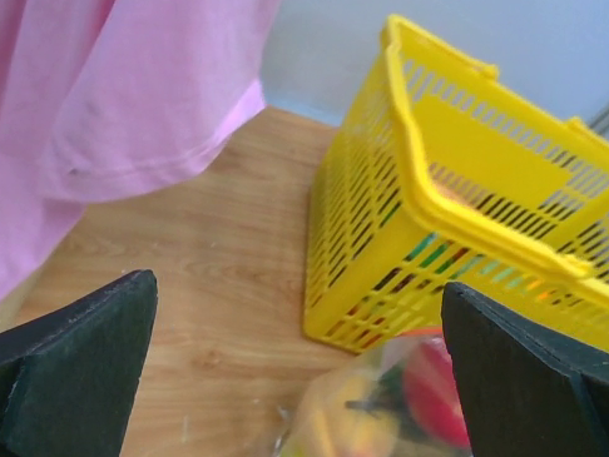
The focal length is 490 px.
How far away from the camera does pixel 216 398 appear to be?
425mm

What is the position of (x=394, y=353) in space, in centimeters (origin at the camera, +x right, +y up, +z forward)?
(6.2, -8.6, 33.7)

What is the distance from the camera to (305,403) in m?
0.374

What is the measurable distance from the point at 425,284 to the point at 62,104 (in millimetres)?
302

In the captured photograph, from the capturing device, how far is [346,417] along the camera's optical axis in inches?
13.45

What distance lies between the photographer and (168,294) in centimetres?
46.7

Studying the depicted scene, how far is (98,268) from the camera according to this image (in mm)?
447

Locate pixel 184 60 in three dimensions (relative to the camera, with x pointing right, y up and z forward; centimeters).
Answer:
(-5.7, 8.1, 23.3)

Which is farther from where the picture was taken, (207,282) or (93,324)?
(207,282)

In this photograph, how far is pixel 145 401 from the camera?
0.394m

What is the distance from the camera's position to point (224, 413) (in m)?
0.421

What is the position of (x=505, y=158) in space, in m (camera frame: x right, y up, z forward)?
(0.268, 0.093, 0.652)

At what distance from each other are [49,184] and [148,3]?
0.117 meters

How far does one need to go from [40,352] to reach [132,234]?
0.422 meters

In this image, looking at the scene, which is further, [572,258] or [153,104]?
[572,258]

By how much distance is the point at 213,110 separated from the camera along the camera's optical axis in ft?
0.895

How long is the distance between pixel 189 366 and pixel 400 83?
0.313 meters

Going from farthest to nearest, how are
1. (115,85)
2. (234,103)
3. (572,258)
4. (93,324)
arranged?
1. (572,258)
2. (234,103)
3. (115,85)
4. (93,324)

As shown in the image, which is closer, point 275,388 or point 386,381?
point 386,381

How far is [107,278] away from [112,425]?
1.160ft

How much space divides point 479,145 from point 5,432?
0.643m

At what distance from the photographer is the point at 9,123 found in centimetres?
29.7

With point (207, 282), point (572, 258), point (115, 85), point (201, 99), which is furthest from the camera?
point (207, 282)
